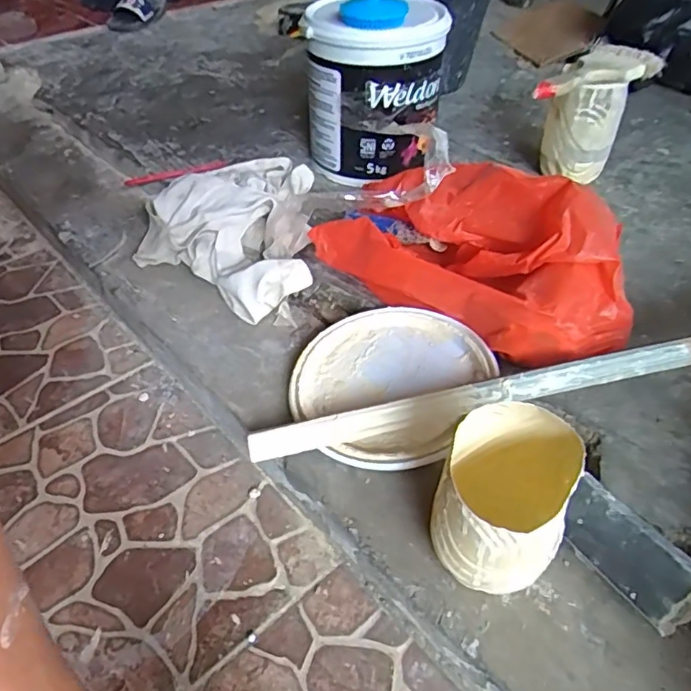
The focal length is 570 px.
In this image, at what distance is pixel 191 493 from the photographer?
1.585ft

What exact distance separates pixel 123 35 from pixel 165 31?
96 mm

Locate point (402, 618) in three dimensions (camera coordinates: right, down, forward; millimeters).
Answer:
(40, 191, 401)

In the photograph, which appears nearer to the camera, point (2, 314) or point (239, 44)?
point (2, 314)

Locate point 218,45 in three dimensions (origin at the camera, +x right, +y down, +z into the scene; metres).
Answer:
(-0.282, -0.662, 1.265)

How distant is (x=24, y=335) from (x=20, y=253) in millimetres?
185

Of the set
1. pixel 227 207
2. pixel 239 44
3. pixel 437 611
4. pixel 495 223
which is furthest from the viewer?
pixel 239 44

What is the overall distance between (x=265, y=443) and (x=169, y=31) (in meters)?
1.259

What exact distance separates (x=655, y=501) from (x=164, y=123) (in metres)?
0.888

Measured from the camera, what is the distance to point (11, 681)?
223 millimetres

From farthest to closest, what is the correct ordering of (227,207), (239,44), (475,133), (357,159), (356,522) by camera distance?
1. (239,44)
2. (475,133)
3. (357,159)
4. (227,207)
5. (356,522)

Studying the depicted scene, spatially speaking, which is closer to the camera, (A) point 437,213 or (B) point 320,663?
(B) point 320,663

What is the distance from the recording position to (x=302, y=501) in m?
0.456

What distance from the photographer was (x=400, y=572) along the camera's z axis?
38.9 centimetres

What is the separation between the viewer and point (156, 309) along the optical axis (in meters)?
0.614

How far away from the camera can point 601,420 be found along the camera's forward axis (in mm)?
458

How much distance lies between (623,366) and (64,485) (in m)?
0.469

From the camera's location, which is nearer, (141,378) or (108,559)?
(108,559)

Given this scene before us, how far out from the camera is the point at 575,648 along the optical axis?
0.353 m

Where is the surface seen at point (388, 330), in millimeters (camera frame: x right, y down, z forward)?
(42, -14, 547)

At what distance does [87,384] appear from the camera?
0.580 m

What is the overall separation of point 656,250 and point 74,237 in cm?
69.1

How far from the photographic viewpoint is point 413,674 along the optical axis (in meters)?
0.375
